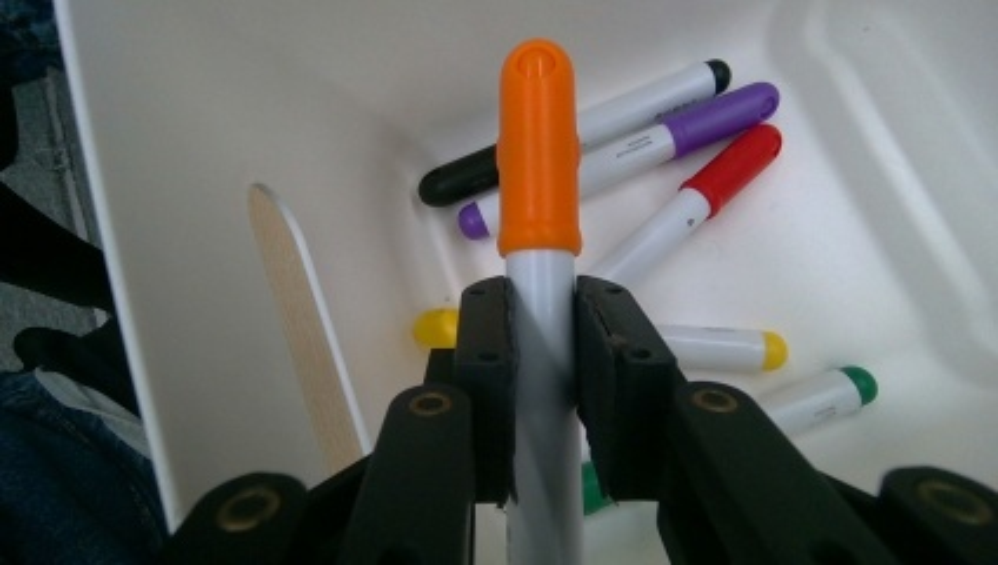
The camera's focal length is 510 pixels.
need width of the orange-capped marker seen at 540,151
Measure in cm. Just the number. 1.7
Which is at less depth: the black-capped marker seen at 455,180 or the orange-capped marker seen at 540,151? orange-capped marker
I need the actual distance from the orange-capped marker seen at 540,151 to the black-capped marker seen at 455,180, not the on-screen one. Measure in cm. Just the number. 10.3
